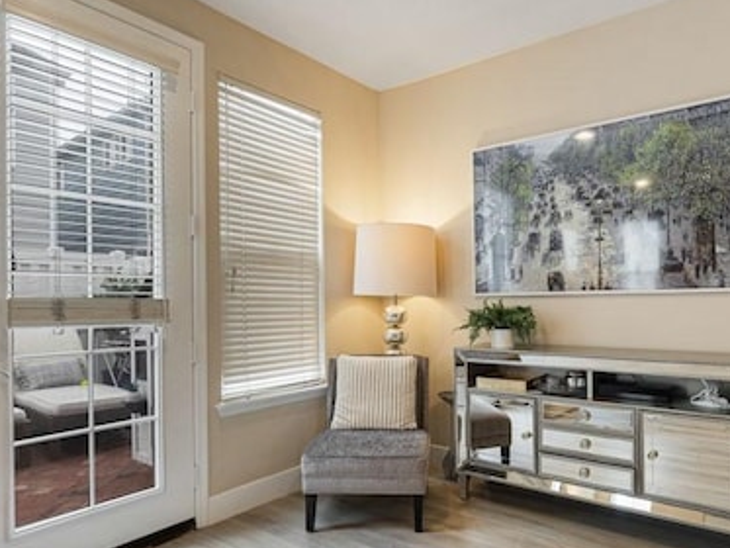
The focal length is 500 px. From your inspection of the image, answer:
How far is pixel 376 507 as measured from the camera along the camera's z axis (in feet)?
8.62

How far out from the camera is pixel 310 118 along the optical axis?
3231 mm

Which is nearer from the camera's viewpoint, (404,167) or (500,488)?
(500,488)

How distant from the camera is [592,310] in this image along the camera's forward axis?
2.60m

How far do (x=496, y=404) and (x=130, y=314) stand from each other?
1798 mm

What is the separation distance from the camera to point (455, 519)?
243cm

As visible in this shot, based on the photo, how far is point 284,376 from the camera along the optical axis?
118 inches

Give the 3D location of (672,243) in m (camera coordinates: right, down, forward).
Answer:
(1.53, -0.15, 2.32)

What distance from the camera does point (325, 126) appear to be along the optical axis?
10.8 ft

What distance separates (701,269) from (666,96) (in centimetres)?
88

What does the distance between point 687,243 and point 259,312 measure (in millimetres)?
2260

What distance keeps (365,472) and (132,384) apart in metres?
1.13

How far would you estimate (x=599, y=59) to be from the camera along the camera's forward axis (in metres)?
2.64

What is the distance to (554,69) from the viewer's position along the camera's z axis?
9.22 feet

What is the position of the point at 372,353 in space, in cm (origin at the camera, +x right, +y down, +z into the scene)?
(8, 56, 349)

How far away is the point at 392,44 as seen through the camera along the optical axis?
9.94 feet

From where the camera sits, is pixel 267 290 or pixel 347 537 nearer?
pixel 347 537

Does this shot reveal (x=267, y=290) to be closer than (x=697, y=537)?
No

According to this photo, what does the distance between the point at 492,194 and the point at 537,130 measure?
1.45 feet

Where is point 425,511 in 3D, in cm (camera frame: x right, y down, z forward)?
(33, 126, 255)

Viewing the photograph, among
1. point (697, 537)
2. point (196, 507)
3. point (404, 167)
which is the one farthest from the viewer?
point (404, 167)

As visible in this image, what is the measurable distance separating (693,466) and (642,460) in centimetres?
20

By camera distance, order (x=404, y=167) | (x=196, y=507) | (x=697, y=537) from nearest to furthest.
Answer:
1. (x=697, y=537)
2. (x=196, y=507)
3. (x=404, y=167)
